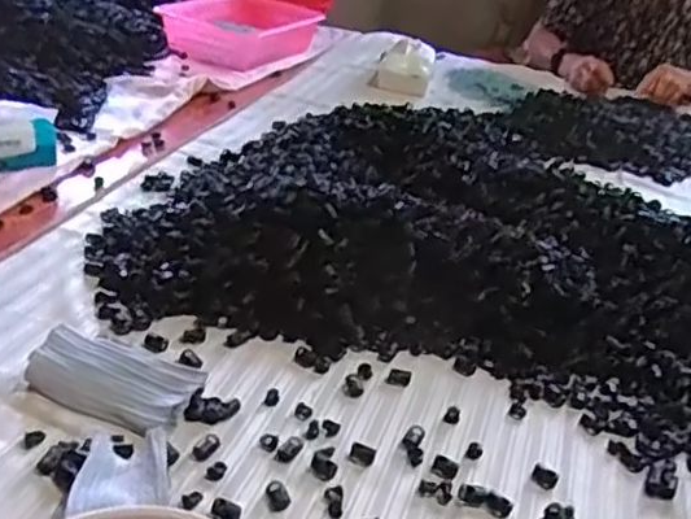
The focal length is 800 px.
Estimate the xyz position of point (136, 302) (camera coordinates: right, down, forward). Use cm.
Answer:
(-19.4, 4.0, 74.5)

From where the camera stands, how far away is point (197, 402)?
2.102 feet

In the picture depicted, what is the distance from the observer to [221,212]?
2.670ft

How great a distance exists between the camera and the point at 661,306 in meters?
0.801

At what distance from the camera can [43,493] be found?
0.553 metres

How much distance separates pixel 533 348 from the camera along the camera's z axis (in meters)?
0.746

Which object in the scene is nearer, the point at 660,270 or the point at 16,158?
the point at 660,270

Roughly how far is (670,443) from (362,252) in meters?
0.320

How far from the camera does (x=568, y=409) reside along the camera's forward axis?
2.290ft

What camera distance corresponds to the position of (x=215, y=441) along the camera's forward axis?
61.2cm

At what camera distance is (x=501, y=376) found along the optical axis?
728mm

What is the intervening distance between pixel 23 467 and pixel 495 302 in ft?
1.429

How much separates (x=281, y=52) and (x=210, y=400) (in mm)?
976

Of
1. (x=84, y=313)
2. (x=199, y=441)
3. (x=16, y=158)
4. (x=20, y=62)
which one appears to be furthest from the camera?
(x=20, y=62)

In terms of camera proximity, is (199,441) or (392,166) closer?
(199,441)

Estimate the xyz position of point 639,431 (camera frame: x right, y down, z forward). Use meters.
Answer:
(0.248, 0.145, 0.678)

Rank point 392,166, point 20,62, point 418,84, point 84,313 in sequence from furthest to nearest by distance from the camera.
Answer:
point 418,84, point 20,62, point 392,166, point 84,313

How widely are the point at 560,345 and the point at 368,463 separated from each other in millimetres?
240

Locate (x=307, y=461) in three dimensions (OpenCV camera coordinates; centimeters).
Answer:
(-2.8, 15.2, 60.6)

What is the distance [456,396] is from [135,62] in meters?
0.928

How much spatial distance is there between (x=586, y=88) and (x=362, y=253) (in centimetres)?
92.6

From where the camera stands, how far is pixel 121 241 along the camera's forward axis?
830mm

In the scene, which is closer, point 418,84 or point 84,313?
point 84,313
